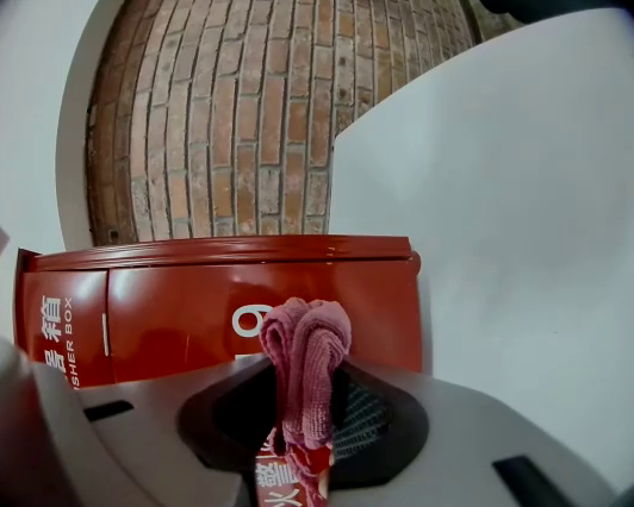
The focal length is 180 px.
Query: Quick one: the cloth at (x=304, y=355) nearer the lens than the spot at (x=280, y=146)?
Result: Yep
